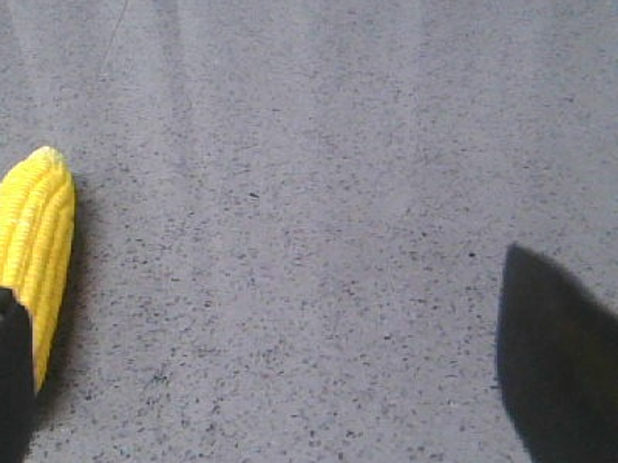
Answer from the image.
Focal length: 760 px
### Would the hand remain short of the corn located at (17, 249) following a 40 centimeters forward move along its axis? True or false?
False.

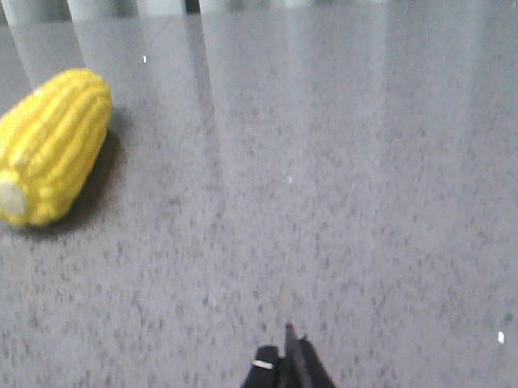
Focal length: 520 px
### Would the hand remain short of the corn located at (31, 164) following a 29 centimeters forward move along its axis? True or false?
False.

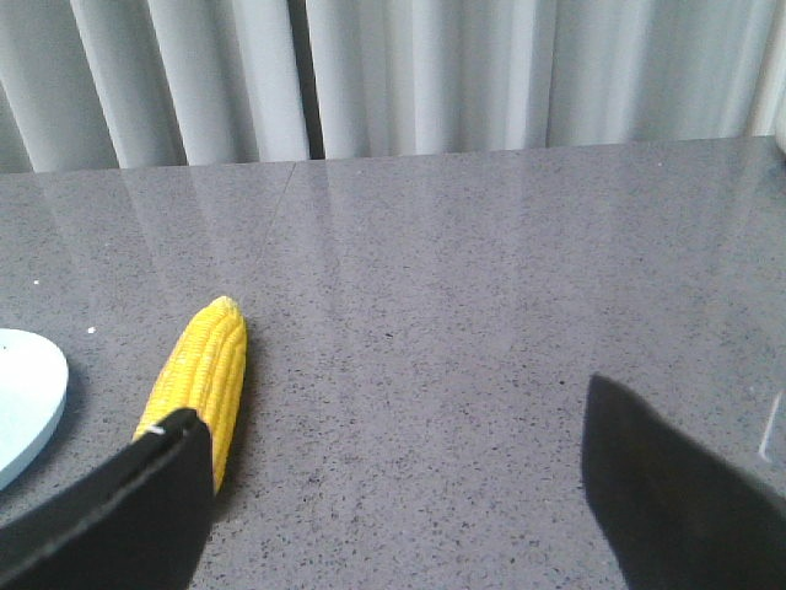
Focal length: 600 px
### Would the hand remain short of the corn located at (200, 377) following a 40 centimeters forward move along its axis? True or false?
False.

